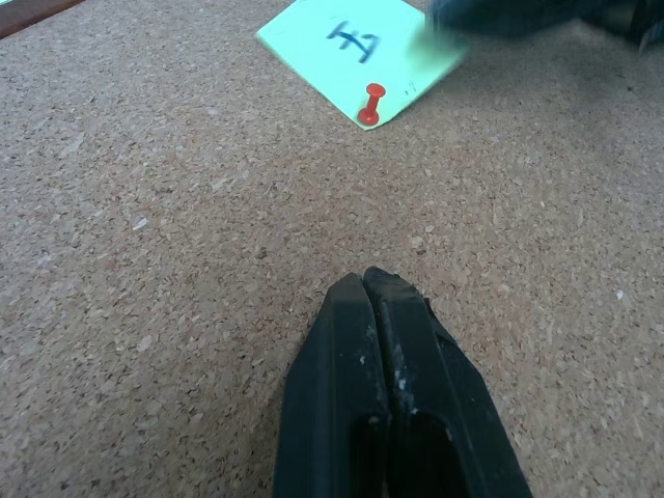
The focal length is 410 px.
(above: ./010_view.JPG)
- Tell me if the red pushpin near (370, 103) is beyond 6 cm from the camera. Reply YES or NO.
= YES
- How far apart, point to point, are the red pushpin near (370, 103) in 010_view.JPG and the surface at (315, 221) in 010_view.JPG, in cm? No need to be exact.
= 5
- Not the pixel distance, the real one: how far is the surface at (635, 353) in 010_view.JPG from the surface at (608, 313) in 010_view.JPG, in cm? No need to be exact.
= 1
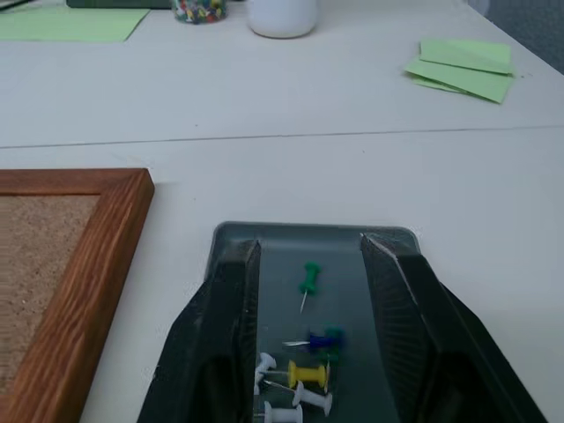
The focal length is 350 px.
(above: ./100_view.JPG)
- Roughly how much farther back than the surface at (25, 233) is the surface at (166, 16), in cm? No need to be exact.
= 26
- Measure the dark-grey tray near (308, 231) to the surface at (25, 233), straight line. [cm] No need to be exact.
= 15
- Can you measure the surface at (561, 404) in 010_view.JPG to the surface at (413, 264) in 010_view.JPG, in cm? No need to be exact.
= 5
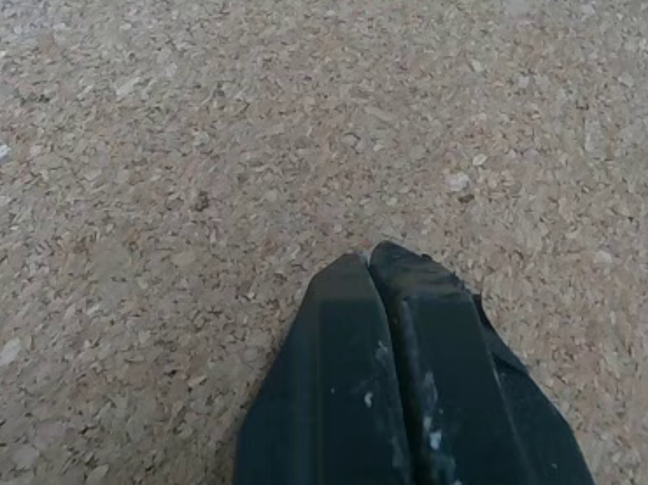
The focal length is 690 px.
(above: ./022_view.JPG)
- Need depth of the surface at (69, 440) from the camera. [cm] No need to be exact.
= 9
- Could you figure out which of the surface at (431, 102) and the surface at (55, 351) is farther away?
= surface at (431, 102)
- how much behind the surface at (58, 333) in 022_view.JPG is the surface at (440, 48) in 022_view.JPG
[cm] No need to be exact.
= 4
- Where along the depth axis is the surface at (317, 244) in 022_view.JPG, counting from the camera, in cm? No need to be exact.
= 11
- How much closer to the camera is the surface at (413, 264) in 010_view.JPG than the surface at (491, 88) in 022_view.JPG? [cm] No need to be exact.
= 2
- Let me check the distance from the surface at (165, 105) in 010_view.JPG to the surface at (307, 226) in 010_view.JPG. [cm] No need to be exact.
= 7
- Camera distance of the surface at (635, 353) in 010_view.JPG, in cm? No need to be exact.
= 10
